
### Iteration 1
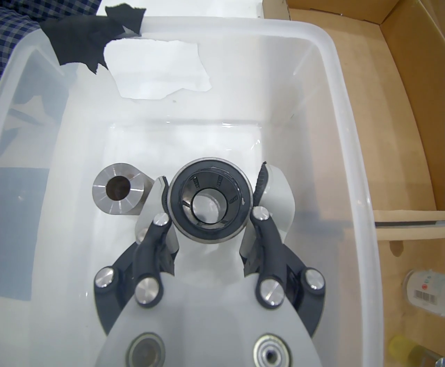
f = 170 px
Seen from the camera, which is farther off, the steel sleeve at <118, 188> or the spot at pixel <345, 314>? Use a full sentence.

Between the steel sleeve at <118, 188> and the spot at pixel <345, 314>, the one lying at greater depth is the steel sleeve at <118, 188>.

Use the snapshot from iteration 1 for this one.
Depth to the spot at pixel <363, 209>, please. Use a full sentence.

The estimated depth of the spot at pixel <363, 209> from the camera is 0.072 m.

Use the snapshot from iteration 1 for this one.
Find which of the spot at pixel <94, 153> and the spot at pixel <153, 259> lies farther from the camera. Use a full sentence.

Between the spot at pixel <153, 259> and the spot at pixel <94, 153>, the one that lies farther from the camera is the spot at pixel <94, 153>.


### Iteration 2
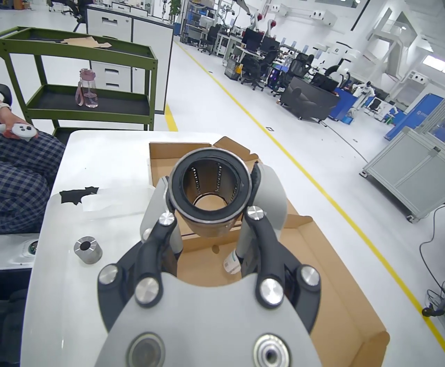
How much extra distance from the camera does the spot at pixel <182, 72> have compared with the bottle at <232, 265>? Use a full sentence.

The spot at pixel <182, 72> is more remote from the camera than the bottle at <232, 265> by 2.957 m.

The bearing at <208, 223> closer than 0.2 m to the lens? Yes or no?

Yes

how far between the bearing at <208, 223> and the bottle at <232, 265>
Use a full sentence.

Measured in 3D, the distance from the bearing at <208, 223> to the bottle at <232, 265> is 0.307 m.

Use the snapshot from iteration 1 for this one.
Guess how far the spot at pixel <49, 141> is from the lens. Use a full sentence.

The spot at pixel <49, 141> appears at a camera distance of 0.121 m.


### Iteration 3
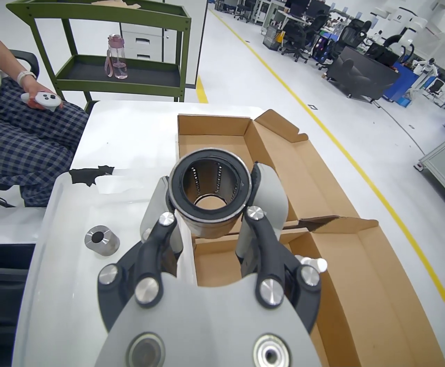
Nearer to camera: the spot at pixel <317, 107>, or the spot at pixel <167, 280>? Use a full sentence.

Of the spot at pixel <317, 107> and the spot at pixel <167, 280>, the one in front from the camera's view is the spot at pixel <167, 280>.

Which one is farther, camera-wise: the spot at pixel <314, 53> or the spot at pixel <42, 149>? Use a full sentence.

Of the spot at pixel <314, 53> and the spot at pixel <42, 149>, the more remote from the camera is the spot at pixel <314, 53>.

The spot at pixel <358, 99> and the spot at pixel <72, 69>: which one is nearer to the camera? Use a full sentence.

Of the spot at pixel <358, 99> and the spot at pixel <72, 69>, the lower depth value goes to the spot at pixel <72, 69>.

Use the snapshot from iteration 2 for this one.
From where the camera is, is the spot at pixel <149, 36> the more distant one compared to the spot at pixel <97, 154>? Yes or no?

Yes

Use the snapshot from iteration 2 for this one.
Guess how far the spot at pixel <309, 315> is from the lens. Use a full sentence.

The depth of the spot at pixel <309, 315> is 0.056 m.

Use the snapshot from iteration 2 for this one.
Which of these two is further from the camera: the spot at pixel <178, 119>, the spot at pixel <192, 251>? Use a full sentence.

Of the spot at pixel <178, 119> and the spot at pixel <192, 251>, the more distant from the viewpoint is the spot at pixel <178, 119>.

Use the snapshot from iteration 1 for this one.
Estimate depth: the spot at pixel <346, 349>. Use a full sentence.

Measured from the camera, the spot at pixel <346, 349> is 0.068 m away.

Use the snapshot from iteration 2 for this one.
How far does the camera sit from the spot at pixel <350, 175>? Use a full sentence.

In camera coordinates, the spot at pixel <350, 175> has a depth of 2.296 m.

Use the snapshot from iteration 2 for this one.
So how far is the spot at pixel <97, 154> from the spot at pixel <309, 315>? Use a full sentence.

The distance from the spot at pixel <97, 154> to the spot at pixel <309, 315> is 0.650 m.

